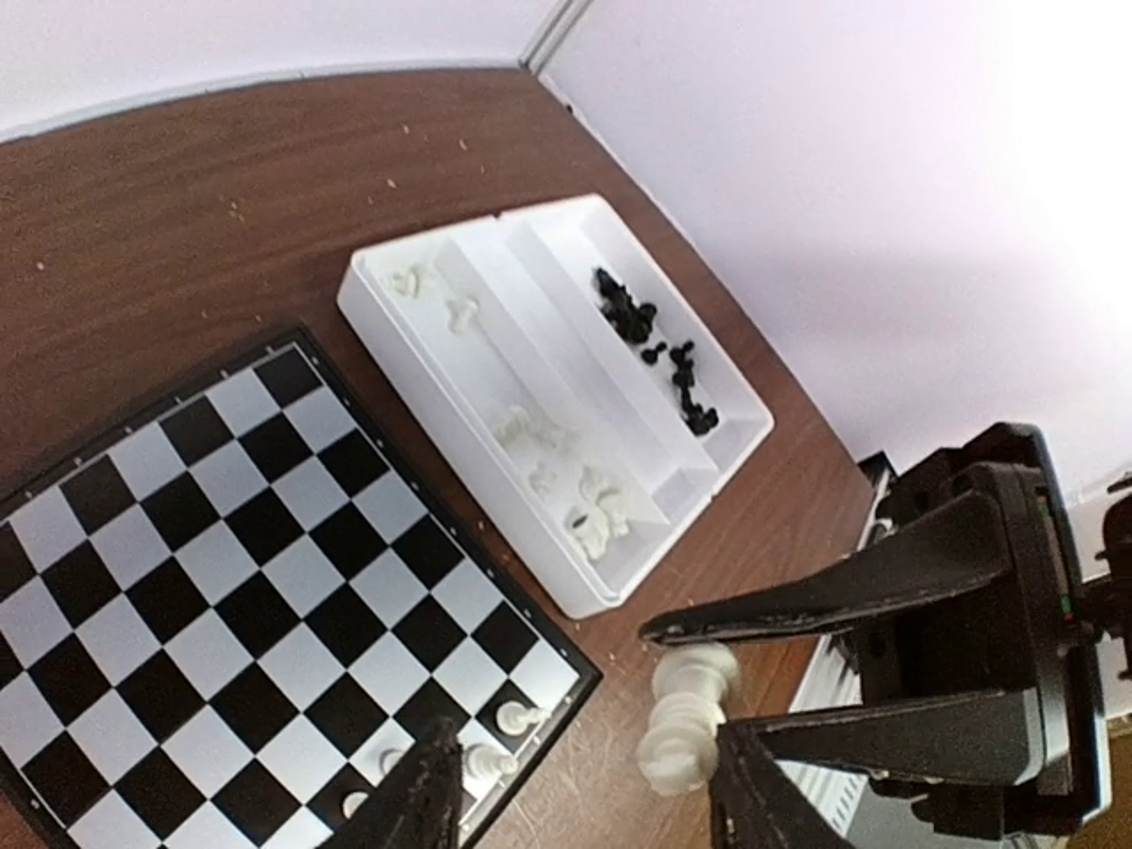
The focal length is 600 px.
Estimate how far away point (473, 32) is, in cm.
58.9
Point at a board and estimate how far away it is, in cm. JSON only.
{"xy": [244, 605], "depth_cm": 24.4}
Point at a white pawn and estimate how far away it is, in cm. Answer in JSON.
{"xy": [517, 717], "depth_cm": 27.6}
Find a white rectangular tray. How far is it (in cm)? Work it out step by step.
Location: (540, 349)
Edges: (448, 226), (681, 532)
Span in pixels = sqrt((681 - 448)**2 + (532 - 226)**2) = 385 px
Physical span ~ 26.8 cm
Distance from the camera = focal length * physical span / span in pixels = 600 * 26.8 / 385 = 41.8 cm
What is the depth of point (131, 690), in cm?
19.5
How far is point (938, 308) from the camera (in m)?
0.579
